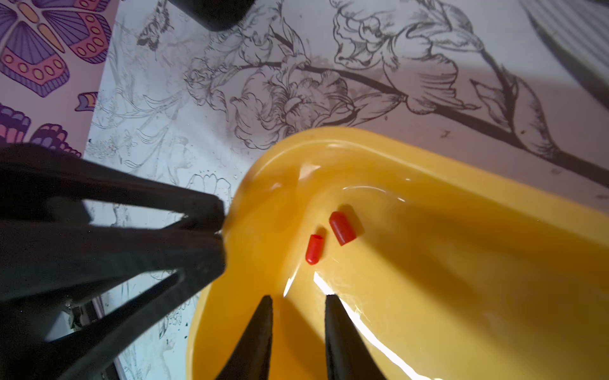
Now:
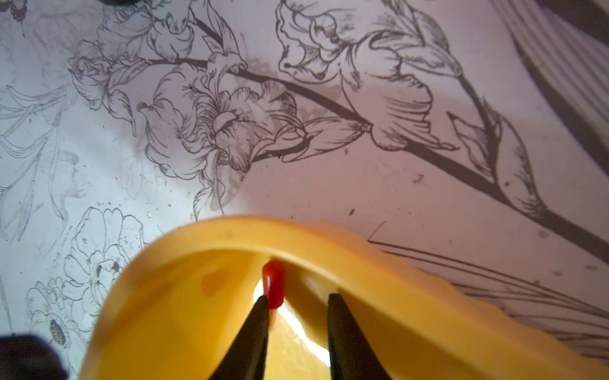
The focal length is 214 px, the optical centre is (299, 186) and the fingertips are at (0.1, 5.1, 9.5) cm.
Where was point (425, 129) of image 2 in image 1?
[451, 95]
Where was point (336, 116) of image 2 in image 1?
[378, 92]
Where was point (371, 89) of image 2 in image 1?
[407, 68]
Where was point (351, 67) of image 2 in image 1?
[391, 54]
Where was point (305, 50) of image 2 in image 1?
[355, 45]
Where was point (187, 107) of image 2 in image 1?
[266, 97]
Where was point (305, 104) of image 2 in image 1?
[354, 85]
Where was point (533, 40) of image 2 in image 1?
[546, 14]
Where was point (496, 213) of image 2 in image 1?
[513, 157]
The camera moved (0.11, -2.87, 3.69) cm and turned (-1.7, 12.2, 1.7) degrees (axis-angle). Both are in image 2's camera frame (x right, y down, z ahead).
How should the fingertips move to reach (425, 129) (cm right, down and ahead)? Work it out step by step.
In image 1: (451, 95)
Lens distortion: small
Corrected for the turn = (451, 95) rotated by (1.7, -12.2, -1.7) degrees = (390, 95)
Shift in x = 390 - 425 = -35 px
Pixels from centre = 390 - 299 = 91 px
Depth = (focal length * move right - pixels from centre * move ahead) / shift = (214 * 0.11 - 91 * 3.69) / (-35) = (23.54 - 335.79) / (-35) = -312.25 / (-35) = 8.9 cm
Right of the camera ≈ 5.3 cm
Down from the camera ≈ -2.2 cm
From the fingertips = (right, down, depth) - fingertips = (5.3, -2.2, 8.9) - (0.1, 5.1, 9.5) = (5.2, -7.3, -0.6) cm
If I closed now, would that point be between the fingertips? no
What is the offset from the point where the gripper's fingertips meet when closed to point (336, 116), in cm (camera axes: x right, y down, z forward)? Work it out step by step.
In image 1: (378, 92)
Lens distortion: small, but non-square pixels can throw off triangulation
Depth ≈ 10.1 cm
Right of the camera ≈ 1.8 cm
Down from the camera ≈ -3.1 cm
From the fingertips = (right, down, depth) - fingertips = (1.8, -3.1, 10.1) - (0.1, 5.1, 9.5) = (1.7, -8.2, 0.6) cm
If I closed now, would that point be between the fingertips? no
